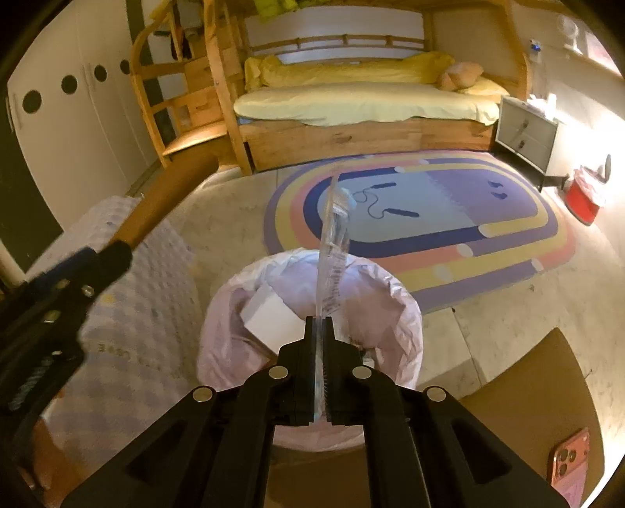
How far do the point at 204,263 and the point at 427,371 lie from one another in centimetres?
76.0

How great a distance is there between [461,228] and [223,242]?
864 mm

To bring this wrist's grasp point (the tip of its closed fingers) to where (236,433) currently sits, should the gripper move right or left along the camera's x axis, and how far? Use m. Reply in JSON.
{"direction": "left", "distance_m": 0.022}

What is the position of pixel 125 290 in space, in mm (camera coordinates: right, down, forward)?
(-229, 29, 223)

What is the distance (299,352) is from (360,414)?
3.7 cm

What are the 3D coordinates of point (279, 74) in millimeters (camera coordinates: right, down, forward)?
(-289, -1548, 1471)

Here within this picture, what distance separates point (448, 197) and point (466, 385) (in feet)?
2.395

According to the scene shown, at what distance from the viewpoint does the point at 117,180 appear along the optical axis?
4.145 ft

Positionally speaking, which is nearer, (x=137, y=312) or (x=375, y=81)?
(x=137, y=312)

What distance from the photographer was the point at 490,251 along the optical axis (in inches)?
25.50

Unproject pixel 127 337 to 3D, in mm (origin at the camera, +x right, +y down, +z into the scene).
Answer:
(-193, 72, 183)

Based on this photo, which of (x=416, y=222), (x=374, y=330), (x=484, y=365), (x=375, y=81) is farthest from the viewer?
(x=375, y=81)

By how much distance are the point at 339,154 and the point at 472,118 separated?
0.851 m

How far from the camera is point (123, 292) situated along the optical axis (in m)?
0.217

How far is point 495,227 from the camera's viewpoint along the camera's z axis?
71.0cm

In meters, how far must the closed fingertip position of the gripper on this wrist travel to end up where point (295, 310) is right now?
0.285

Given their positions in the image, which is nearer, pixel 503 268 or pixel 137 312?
pixel 137 312

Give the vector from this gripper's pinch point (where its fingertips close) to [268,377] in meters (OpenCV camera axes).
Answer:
(-0.017, 0.002, -0.053)

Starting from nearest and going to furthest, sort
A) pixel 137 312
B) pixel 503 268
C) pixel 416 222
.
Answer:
pixel 137 312 < pixel 503 268 < pixel 416 222

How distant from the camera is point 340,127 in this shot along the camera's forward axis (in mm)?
1044

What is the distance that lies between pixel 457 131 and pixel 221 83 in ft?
4.200

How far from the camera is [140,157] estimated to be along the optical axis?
4.996 ft

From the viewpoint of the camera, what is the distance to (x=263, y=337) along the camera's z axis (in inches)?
13.62

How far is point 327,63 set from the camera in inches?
66.66

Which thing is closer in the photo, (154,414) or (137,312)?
(154,414)

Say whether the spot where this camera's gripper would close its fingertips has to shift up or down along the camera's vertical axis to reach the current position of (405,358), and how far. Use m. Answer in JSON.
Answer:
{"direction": "down", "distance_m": 0.066}

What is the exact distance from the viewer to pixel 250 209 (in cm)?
96.5
